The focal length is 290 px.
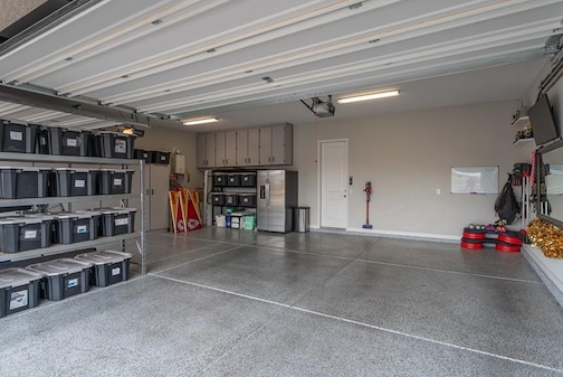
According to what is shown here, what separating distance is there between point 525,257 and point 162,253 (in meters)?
6.26

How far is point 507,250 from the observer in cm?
509

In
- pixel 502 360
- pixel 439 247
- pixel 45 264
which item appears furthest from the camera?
pixel 439 247

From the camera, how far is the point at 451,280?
367 centimetres

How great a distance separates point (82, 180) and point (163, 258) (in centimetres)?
193

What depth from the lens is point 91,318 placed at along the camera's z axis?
279 centimetres

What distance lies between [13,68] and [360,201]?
633cm

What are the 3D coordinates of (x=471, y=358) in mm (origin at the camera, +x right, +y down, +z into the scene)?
(1383, 1235, 2011)

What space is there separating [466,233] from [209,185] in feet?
22.3

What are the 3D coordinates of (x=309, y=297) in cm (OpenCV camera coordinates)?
(32, 122, 321)

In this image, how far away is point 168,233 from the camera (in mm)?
7549

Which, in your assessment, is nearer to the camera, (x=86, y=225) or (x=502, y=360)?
(x=502, y=360)

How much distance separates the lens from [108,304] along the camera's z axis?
10.2 ft

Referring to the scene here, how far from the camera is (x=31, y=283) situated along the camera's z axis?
9.95 feet

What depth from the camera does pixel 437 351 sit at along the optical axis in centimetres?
210

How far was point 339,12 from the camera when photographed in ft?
6.80

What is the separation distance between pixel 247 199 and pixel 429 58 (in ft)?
20.3

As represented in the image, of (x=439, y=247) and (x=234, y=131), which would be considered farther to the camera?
(x=234, y=131)

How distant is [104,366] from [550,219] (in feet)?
15.8

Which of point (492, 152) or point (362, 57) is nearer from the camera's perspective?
point (362, 57)

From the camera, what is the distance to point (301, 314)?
276 centimetres

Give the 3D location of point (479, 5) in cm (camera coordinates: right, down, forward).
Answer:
(134, -123, 196)

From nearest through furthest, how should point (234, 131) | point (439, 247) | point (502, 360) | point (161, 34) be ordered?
point (502, 360)
point (161, 34)
point (439, 247)
point (234, 131)
